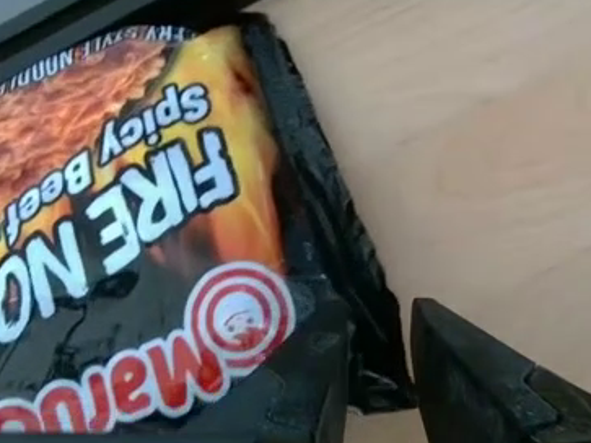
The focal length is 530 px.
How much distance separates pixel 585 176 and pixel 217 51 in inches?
3.98

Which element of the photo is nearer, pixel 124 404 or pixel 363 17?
pixel 124 404

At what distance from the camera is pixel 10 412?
0.12 metres

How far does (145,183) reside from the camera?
0.401 ft

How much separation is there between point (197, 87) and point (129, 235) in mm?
40

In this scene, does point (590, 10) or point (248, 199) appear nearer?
point (248, 199)

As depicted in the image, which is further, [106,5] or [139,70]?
[106,5]

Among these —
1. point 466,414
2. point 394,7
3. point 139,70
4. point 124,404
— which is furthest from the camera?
point 394,7

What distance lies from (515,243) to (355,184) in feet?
0.15

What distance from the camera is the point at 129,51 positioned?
14.0 cm

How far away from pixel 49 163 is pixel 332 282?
0.241 ft

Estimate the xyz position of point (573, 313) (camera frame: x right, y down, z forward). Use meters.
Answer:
(0.069, 0.023, 0.126)

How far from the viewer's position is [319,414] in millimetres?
62

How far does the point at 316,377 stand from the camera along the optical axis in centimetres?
7.1

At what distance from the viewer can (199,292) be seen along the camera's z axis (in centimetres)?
11.3

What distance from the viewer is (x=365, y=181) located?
0.481 feet

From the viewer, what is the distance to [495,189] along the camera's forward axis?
0.14m

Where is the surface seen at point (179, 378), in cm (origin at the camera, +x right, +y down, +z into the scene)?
(-2.4, 3.2, 10.9)

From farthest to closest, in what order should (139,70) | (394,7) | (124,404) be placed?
(394,7), (139,70), (124,404)

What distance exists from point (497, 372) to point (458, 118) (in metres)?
0.09

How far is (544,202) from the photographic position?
134 mm

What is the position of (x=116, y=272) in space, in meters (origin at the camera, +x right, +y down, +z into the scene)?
(-0.039, 0.011, 0.117)

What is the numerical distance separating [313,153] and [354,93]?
0.03 metres
